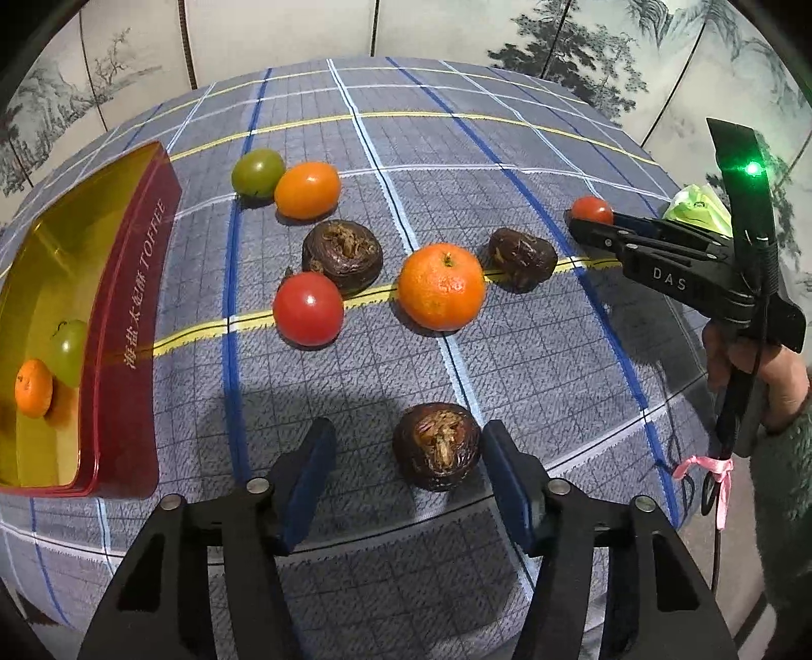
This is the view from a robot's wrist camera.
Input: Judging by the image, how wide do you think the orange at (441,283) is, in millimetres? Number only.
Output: 38
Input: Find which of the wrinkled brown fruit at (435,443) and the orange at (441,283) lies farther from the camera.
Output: orange
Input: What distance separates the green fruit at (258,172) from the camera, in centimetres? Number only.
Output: 15.2
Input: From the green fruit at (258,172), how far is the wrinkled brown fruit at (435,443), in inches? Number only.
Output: 6.9
